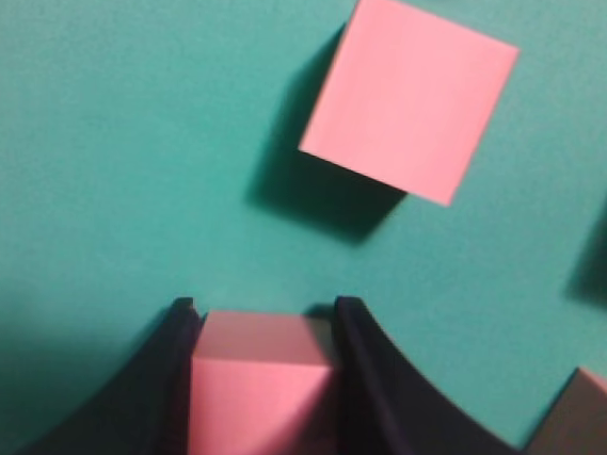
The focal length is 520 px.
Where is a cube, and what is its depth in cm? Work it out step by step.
Location: (413, 85)
Edges: (377, 179), (440, 18)
Apparent span = √((440 − 377)² + (179 − 18)²) = 173 px
True span ≈ 3.1 cm
Distance = focal length × true span / apparent span = 520 × 3.1 / 173 = 9.3 cm
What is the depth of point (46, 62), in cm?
13.0
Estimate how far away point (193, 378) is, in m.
0.089
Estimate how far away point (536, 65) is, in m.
0.123
